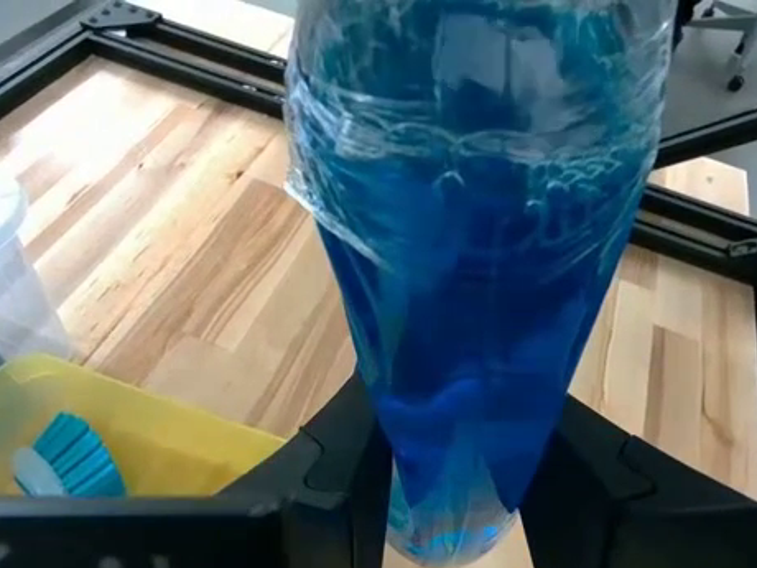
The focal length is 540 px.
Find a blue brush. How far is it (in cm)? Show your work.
Location: (66, 468)
Opposite edges: (15, 455), (109, 455)
Apparent size = 109 - 15 = 94 px
Actual size: about 5.5 cm
Distance from the camera = focal length * actual size / apparent size = 540 * 5.5 / 94 = 31.6 cm
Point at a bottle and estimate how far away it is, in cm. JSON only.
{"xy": [473, 112], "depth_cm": 5.1}
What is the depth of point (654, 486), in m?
0.061
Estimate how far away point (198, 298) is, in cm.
42.0
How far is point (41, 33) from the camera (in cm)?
55.4
